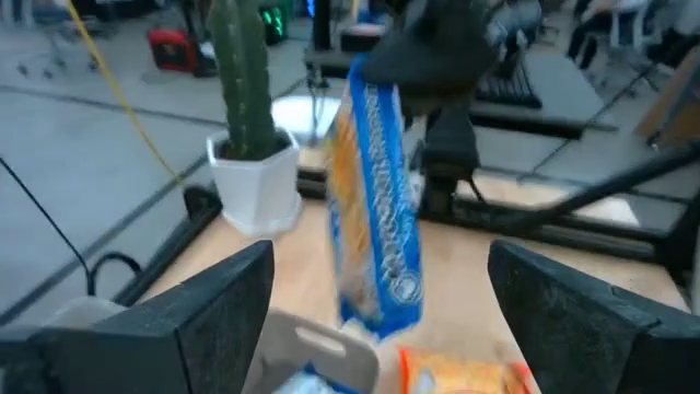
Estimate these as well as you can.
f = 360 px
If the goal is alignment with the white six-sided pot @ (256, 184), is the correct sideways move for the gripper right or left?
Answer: Left.
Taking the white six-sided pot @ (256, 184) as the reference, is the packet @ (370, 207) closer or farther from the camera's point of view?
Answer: Closer.
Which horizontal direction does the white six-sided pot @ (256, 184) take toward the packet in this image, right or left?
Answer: Right.
